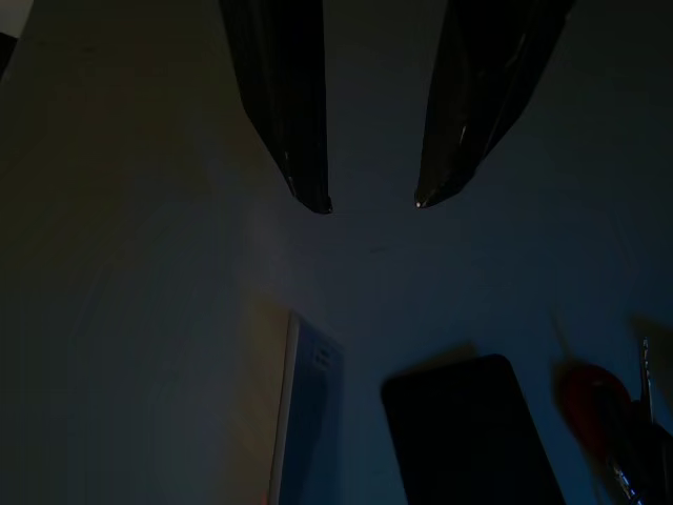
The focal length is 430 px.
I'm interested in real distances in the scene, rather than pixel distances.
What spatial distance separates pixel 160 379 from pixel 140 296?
1.4cm

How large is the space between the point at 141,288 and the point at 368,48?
68mm

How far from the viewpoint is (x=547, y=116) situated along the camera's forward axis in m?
0.09

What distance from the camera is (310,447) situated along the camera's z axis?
64 millimetres

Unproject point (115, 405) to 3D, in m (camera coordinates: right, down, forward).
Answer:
(-0.033, 0.024, 0.064)

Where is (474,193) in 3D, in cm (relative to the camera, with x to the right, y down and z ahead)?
(2.6, -1.0, 8.1)

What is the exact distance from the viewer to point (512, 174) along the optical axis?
3.27 inches

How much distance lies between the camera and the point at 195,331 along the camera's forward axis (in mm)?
68

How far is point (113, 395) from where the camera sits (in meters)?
0.06

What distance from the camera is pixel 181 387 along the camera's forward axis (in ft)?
0.21

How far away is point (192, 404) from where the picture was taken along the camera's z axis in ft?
0.21

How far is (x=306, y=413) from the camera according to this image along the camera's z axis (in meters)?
0.06

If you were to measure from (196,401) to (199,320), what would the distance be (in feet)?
0.04

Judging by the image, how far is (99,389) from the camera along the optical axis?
0.211 feet

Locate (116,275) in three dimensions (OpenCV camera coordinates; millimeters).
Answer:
(-36, 4, 70)
